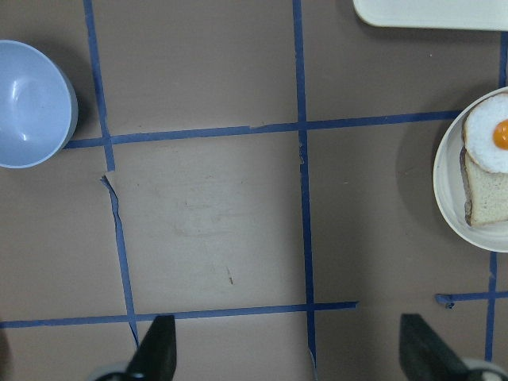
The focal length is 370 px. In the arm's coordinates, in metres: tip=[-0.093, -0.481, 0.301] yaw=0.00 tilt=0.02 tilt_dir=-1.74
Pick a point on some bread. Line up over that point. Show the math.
Bread: at (486, 188)
Going straight down, the gripper lands at: (268, 203)
Offset right in the picture ≈ 0.261 m
Offset up in the picture ≈ 0.017 m
Picture right, in the arm's axes = (cos(yaw), sin(yaw)) = (cos(0.00), sin(0.00)) = (1.000, 0.000)
Picture up, in the arm's axes = (-sin(yaw), cos(yaw)) = (0.000, 1.000)
Move = offset right × picture right + offset up × picture up = 0.261 × (1.000, 0.000) + 0.017 × (0.000, 1.000) = (0.261, 0.017) m
New position = tip + move = (-0.093, -0.481) + (0.261, 0.017) = (0.168, -0.464) m
Length of the move = √(0.261² + 0.017²) = 0.262 m
Lined up before moving (within 0.02 m)? 0.262 ≥ 0.02, so no
